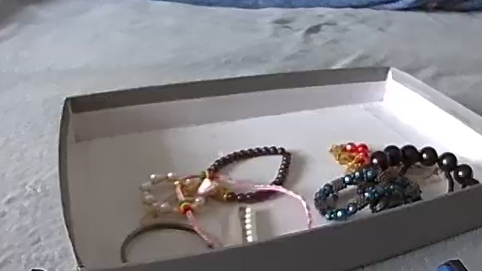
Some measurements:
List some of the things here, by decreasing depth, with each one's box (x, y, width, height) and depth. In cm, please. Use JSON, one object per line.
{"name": "black beaded bracelet", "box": [370, 144, 108, 47], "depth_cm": 30.3}
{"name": "black beaded bracelet", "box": [314, 165, 107, 56], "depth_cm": 26.1}

